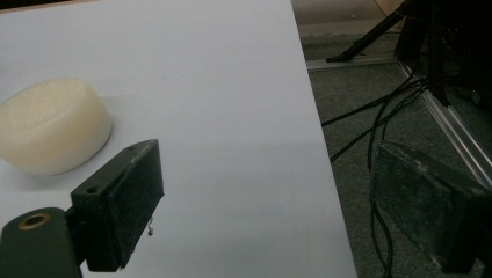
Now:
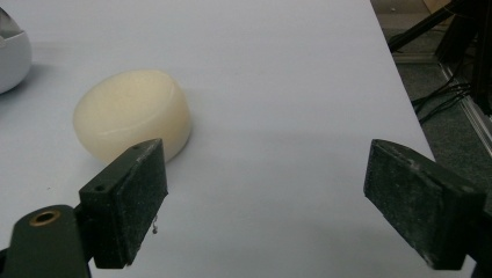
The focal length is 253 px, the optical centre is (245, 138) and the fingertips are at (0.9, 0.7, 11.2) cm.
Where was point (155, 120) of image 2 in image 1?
[60, 121]
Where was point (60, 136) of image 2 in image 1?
out of view
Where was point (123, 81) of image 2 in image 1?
[36, 90]
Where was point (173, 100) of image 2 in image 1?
[82, 100]
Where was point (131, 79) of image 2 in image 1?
[44, 87]
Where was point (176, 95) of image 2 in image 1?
[87, 96]
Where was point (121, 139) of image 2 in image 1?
[25, 141]
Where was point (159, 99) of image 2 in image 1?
[67, 101]
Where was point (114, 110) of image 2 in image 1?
[22, 115]
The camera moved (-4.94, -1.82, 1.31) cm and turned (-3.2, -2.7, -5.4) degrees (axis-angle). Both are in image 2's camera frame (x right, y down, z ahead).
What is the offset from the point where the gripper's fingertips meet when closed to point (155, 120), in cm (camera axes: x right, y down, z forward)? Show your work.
Same point in image 1: (60, 121)
Lens distortion: small
Corrected for the turn = (60, 121) rotated by (3.2, 2.7, 5.4) degrees = (79, 91)
Disparity in x = 79 − 155 = -76 px
Pixels from centre = 79 − 245 = -166 px
Depth = (focal length × move right − pixels from centre × move ahead) ÷ disparity = (253 × (-4.94) − (-166) × 1.31) ÷ (-76) = (-1249.82 − (-217.46)) ÷ (-76) = -1032.36 ÷ (-76) = 13.6 cm
Right of the camera = (x − centre x) × depth ÷ focal length = (155 − 245) × 13.6 ÷ 253 = -4.8 cm
Down from the camera = (y − centre y) × depth ÷ focal length = (120 − 138) × 13.6 ÷ 253 = -1.0 cm
Offset = (right, down, depth) − fingertips = (-4.8, -1.0, 13.6) − (0.9, 0.7, 11.2) = (-5.7, -1.7, 2.4) cm
If I closed now, would that point be between the fingertips? no
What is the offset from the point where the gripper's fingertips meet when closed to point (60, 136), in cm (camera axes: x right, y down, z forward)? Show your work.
Same point in image 1: out of view, so can't triangulate
Estimated depth ≈ 18.4 cm
Right of the camera ≈ -13.6 cm
Down from the camera ≈ -0.2 cm
Offset = (right, down, depth) − fingertips = (-13.6, -0.2, 18.4) − (0.9, 0.7, 11.2) = (-14.5, -0.9, 7.2) cm
If I closed now, would that point be between the fingertips? no
